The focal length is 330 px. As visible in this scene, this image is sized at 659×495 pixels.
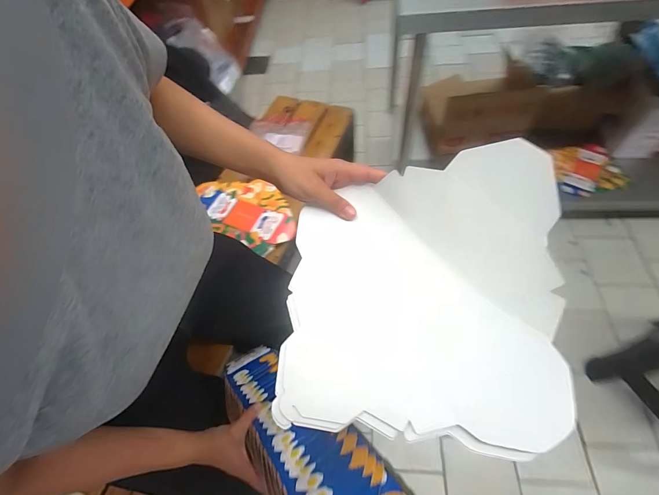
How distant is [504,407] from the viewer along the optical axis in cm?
26.9

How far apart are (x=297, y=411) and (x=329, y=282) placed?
129 mm

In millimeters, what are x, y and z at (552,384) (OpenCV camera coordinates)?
(172, 105, 256)

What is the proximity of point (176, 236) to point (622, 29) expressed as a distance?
1.808 m

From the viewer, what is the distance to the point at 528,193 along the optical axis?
0.264m

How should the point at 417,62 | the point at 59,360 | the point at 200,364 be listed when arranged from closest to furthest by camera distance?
the point at 59,360, the point at 200,364, the point at 417,62

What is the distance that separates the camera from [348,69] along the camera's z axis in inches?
82.71

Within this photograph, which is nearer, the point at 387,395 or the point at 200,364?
the point at 387,395

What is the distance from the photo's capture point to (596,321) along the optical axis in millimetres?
1191

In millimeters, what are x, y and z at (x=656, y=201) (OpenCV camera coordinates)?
(1175, -165, 1193)

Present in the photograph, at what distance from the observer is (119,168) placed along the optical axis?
0.715 ft

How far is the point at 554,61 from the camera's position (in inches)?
49.30

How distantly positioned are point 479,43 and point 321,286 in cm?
229.6

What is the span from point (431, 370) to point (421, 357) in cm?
1.3

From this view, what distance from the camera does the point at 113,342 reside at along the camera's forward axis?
249 millimetres

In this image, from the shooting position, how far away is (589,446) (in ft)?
3.161

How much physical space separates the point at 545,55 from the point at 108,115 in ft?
5.174

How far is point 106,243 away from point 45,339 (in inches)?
2.61

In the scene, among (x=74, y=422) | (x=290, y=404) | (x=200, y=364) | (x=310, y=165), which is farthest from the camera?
(x=200, y=364)

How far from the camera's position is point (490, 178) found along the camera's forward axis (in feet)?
0.912

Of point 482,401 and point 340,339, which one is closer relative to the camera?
point 482,401

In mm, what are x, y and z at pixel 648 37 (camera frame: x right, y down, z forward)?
(1177, -774, 1223)
